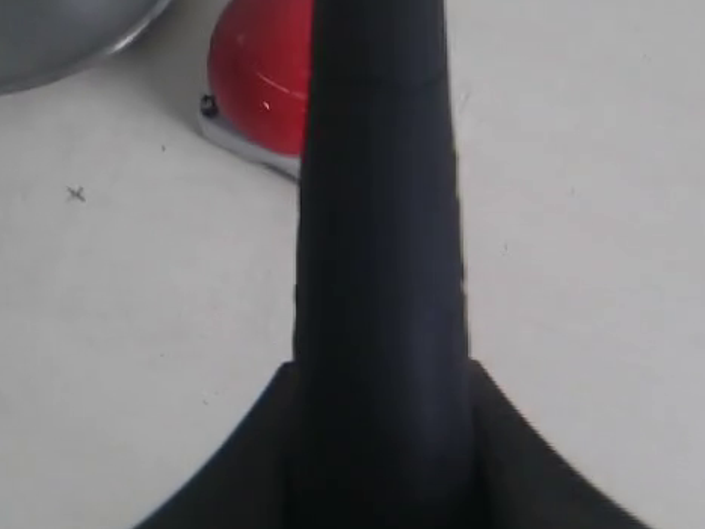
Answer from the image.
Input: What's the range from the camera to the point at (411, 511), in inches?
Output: 3.0 inches
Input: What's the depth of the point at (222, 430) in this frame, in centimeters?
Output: 31.2 centimeters
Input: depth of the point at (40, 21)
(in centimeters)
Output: 35.1 centimeters
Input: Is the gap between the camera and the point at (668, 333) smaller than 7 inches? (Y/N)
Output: N
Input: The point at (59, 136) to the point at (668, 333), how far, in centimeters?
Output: 28.2 centimeters
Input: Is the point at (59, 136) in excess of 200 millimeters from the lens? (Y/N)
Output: Y
